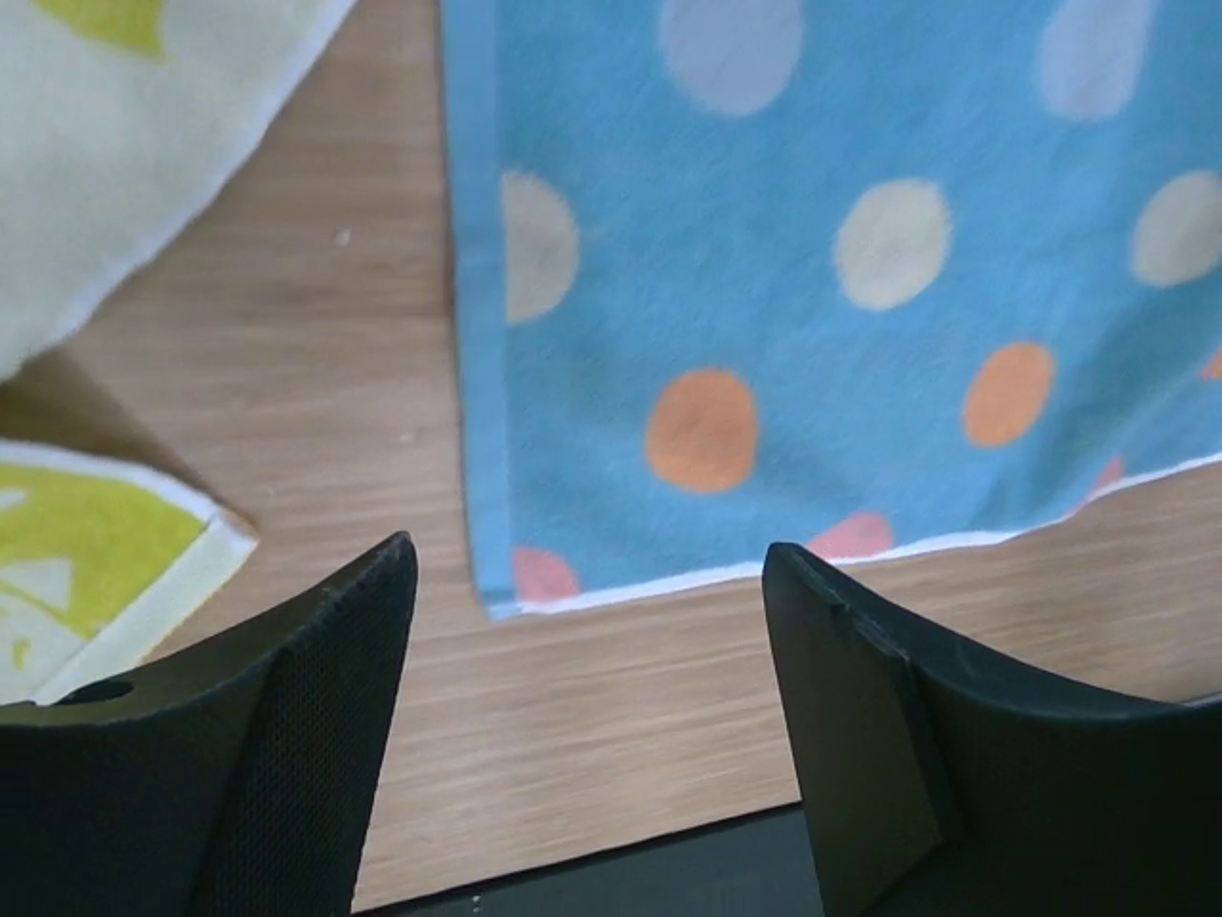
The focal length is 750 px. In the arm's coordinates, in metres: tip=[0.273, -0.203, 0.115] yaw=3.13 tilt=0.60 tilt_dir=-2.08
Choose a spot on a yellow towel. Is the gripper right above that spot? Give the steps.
Yellow towel: pixel (111, 549)
Going straight down, the gripper lands at: (499, 411)
Gap right in the picture ≈ -0.116 m
Gap up in the picture ≈ -0.031 m
Picture right, in the arm's axes = (cos(yaw), sin(yaw)) = (cos(3.13), sin(3.13)) = (-1.000, 0.012)
Picture up, in the arm's axes = (-sin(yaw), cos(yaw)) = (-0.012, -1.000)
Move = gap right * picture right + gap up * picture up = -0.116 * (-1.000, 0.012) + (-0.031) * (-0.012, -1.000) = (0.116, 0.030) m
Goal = tip + move = (0.273, -0.203) + (0.116, 0.030) = (0.389, -0.173) m
Length of the move = sqrt(0.116^2 + 0.030^2) = 0.120 m
Lined up (within 0.02 m)? 0.120 >= 0.02, so no
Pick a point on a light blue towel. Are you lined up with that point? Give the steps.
Light blue towel: pixel (846, 277)
Going straight down, the gripper lands at: (499, 411)
Gap right in the picture ≈ 0.124 m
Gap up in the picture ≈ 0.037 m
Picture right, in the arm's axes = (cos(yaw), sin(yaw)) = (cos(3.13), sin(3.13)) = (-1.000, 0.012)
Picture up, in the arm's axes = (-sin(yaw), cos(yaw)) = (-0.012, -1.000)
Move = gap right * picture right + gap up * picture up = 0.124 * (-1.000, 0.012) + 0.037 * (-0.012, -1.000) = (-0.124, -0.036) m
Goal = tip + move = (0.273, -0.203) + (-0.124, -0.036) = (0.149, -0.239) m
Length of the move = sqrt((-0.124)^2 + (-0.036)^2) = 0.129 m
Lined up (within 0.02 m)? 0.129 >= 0.02, so no
